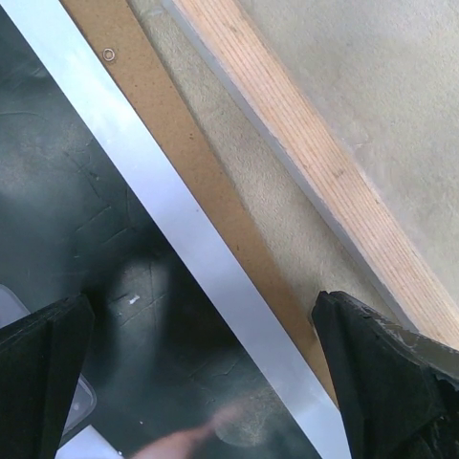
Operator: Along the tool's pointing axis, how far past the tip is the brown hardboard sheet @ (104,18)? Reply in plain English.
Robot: Along where the gripper points, the separation between its tips and the brown hardboard sheet @ (104,18) is 6.3 cm.
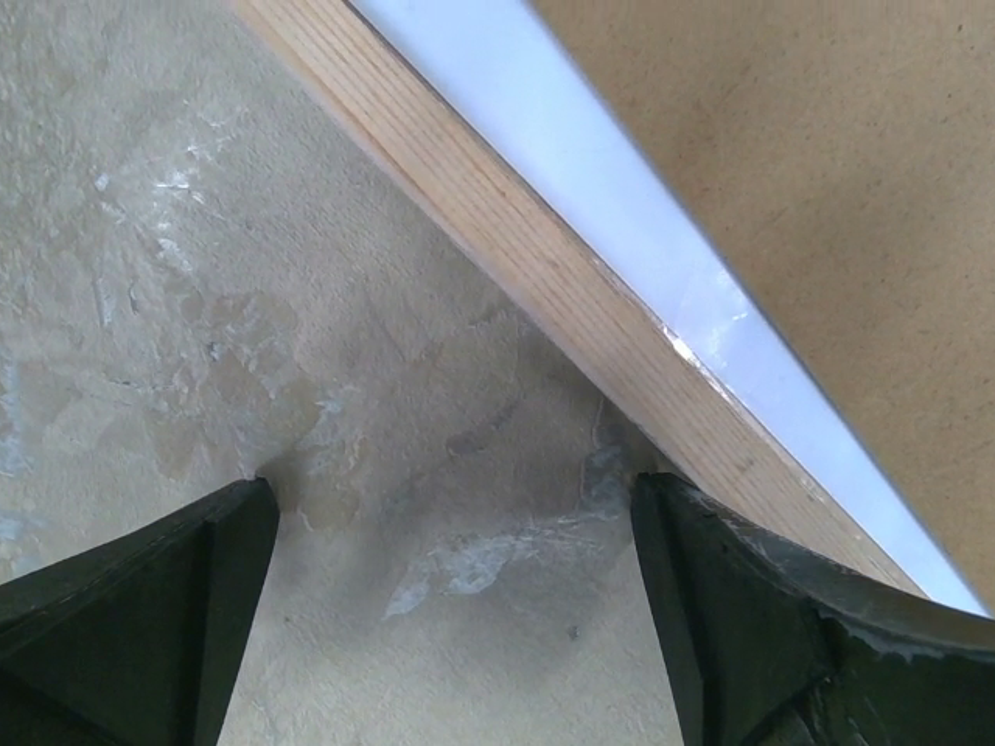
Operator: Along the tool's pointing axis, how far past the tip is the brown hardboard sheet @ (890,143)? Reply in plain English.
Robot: Along where the gripper points, the separation between its tips and the brown hardboard sheet @ (890,143) is 3.7 cm.
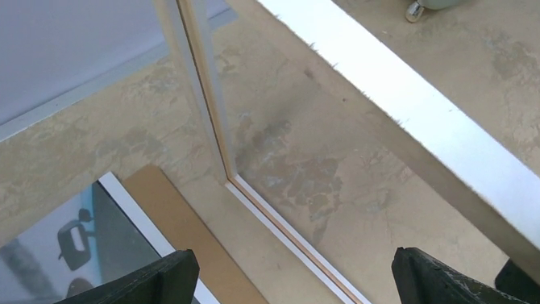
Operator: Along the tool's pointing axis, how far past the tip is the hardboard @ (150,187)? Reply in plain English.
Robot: Along where the gripper points, the separation between its tips and the hardboard @ (150,187) is 21.3 cm.
